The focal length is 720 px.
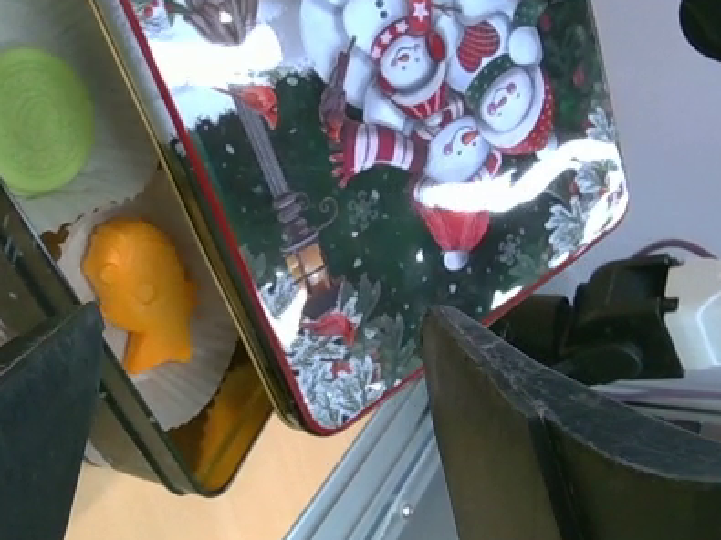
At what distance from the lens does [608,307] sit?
1.666 ft

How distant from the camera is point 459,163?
0.789 ft

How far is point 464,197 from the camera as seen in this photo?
0.244 meters

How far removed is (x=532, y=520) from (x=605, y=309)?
1.447 ft

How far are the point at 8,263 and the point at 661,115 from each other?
713 millimetres

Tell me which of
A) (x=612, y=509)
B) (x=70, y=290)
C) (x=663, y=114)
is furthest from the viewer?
(x=663, y=114)

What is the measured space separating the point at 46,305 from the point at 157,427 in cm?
4.9

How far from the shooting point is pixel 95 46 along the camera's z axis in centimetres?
22.4

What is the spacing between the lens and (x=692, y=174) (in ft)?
2.502

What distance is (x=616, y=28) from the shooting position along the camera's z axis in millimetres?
721

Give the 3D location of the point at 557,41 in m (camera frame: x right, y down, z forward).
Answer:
(0.069, -0.080, 0.254)

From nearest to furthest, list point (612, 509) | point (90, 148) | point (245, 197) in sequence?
point (612, 509) < point (245, 197) < point (90, 148)

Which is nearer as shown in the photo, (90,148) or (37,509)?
(37,509)

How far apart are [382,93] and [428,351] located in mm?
95

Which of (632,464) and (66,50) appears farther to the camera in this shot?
(66,50)

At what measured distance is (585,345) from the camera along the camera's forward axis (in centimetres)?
51.8

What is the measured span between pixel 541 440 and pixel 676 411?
0.887 m

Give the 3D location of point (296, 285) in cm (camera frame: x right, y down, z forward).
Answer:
(-1.9, 0.5, 21.2)

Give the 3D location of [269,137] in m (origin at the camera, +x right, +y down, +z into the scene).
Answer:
(-0.026, -0.038, 0.201)

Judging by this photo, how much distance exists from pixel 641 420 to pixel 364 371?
0.144 m

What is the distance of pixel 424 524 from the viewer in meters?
0.498

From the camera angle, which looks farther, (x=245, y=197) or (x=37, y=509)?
(x=245, y=197)

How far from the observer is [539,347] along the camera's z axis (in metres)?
0.539
